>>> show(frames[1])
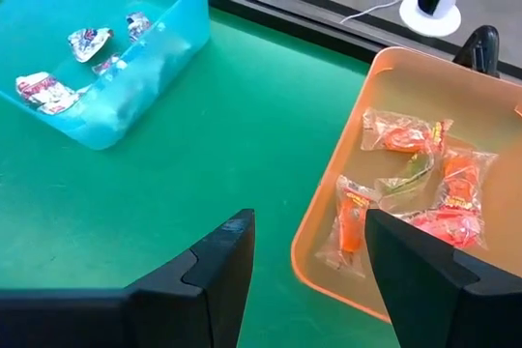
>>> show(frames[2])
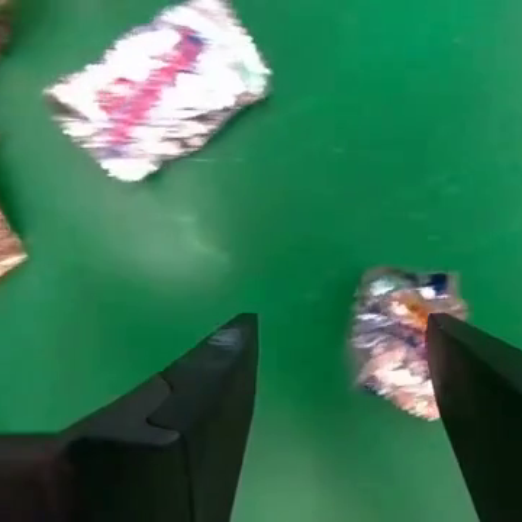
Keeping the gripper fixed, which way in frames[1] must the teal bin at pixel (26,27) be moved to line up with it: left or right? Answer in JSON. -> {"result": "right"}
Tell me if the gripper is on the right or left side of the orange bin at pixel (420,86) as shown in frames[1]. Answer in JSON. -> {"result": "left"}
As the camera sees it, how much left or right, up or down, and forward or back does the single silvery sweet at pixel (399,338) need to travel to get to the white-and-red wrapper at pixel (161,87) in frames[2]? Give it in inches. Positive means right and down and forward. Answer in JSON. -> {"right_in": -2.5, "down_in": -2.6, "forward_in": -0.1}
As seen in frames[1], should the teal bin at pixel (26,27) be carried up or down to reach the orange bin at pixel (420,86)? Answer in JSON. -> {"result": "down"}
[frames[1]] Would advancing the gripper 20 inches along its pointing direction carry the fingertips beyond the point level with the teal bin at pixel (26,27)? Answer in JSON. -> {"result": true}
